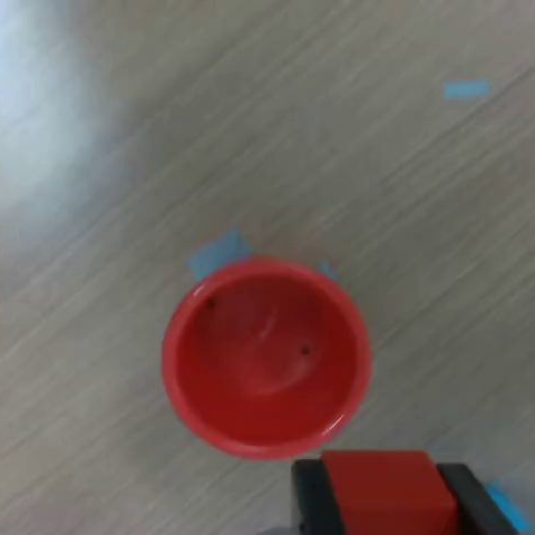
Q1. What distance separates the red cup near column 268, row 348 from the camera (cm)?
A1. 37.8 centimetres.

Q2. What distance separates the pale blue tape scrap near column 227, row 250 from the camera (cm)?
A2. 37.4 centimetres.

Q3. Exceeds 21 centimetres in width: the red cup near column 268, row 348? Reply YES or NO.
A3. NO.

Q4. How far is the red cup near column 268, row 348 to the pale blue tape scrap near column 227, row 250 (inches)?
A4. 2.3 inches.

